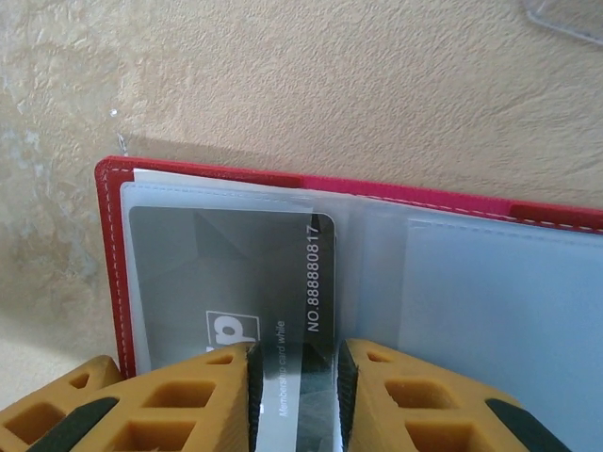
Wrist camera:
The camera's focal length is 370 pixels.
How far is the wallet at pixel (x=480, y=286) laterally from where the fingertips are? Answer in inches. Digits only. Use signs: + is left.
-1.5
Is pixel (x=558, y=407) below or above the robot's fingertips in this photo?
below
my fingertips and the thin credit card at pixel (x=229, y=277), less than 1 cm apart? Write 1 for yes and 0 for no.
0
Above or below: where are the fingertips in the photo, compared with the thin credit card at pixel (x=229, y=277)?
below
